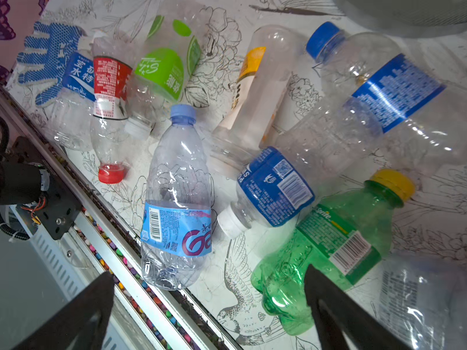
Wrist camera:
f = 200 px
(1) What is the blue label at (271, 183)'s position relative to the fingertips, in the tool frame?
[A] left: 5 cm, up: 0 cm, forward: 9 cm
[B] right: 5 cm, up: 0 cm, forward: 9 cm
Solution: B
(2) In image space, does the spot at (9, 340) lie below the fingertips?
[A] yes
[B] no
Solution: A
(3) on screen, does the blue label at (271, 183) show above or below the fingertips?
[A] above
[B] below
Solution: A
